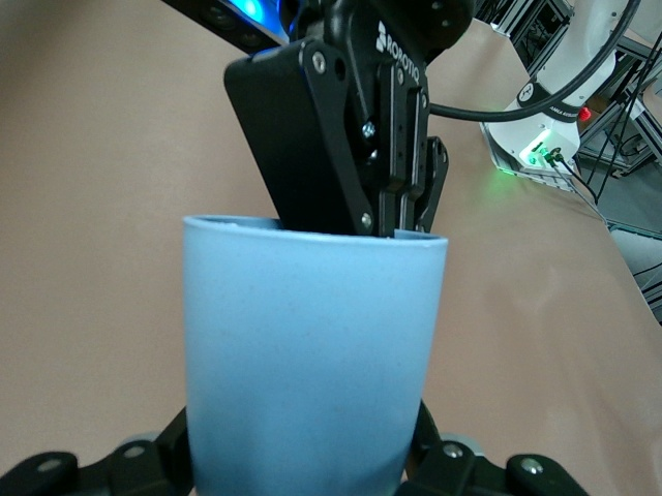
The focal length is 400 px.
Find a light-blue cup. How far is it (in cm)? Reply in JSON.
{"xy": [308, 324], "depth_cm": 9.5}
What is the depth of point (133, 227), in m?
0.483
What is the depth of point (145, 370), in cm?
39.9
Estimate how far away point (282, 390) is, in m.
0.098
